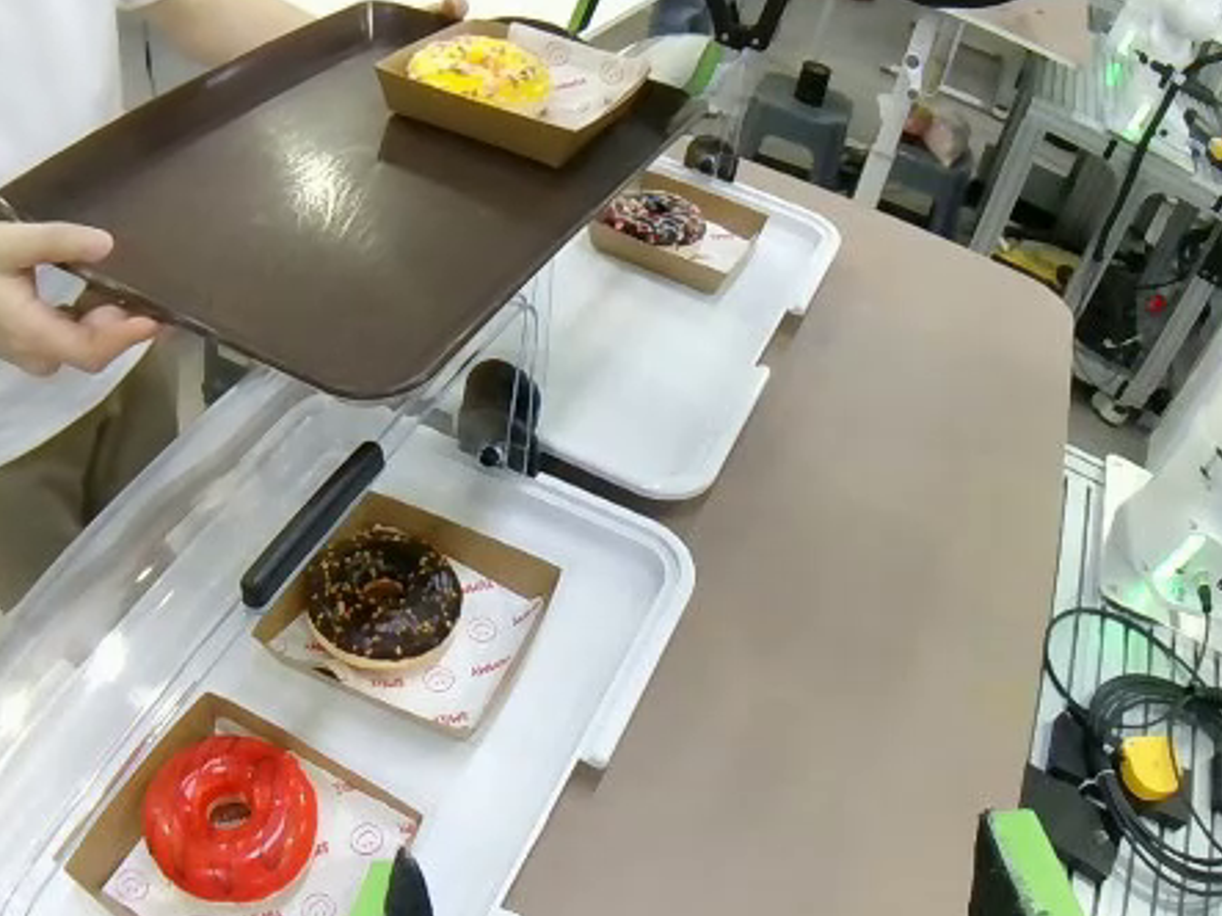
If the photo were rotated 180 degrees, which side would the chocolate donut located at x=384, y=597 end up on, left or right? right
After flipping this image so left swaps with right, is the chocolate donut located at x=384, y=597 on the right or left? right
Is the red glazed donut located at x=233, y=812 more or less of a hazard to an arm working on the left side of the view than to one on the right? more
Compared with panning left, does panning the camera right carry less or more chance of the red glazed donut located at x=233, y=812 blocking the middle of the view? less
